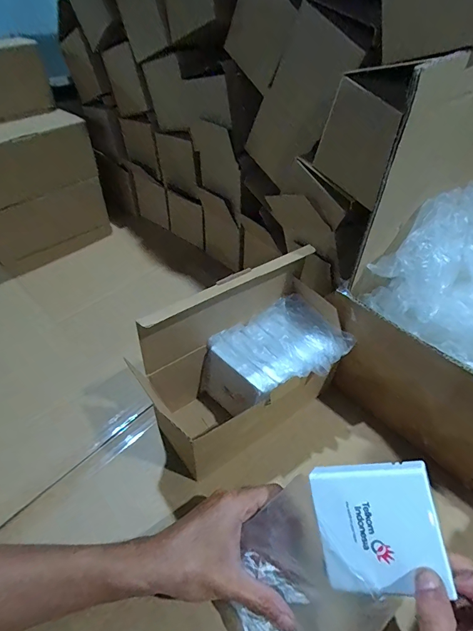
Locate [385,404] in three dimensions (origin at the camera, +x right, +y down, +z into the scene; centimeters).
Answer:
(17.6, 10.5, 42.9)

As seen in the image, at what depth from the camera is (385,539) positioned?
0.27m

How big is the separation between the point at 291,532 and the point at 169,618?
0.13 meters

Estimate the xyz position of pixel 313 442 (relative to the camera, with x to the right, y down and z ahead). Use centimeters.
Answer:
(9.3, 15.4, 44.1)

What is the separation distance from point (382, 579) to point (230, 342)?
0.812 ft

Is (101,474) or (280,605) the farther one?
(101,474)

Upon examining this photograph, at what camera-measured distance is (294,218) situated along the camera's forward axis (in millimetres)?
521

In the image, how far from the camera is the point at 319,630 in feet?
0.97

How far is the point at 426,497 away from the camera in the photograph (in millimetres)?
257

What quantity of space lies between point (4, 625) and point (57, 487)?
12.4 centimetres

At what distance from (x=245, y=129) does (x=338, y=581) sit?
1.664 ft

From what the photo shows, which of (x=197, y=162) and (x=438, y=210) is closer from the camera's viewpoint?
(x=438, y=210)

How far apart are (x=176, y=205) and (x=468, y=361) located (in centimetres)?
52.6

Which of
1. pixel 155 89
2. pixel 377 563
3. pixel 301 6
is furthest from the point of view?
pixel 155 89

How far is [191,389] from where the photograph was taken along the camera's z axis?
446 millimetres

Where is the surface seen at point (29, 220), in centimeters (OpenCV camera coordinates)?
(-40.7, -18.6, 71.5)

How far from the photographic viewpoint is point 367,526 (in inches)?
10.64

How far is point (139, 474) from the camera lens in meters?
0.41

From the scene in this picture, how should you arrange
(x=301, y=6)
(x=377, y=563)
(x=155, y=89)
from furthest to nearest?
(x=155, y=89) > (x=301, y=6) > (x=377, y=563)

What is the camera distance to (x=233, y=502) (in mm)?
320

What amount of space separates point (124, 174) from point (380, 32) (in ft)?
1.80

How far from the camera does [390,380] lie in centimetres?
41.3

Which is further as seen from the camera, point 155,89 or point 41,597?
point 155,89
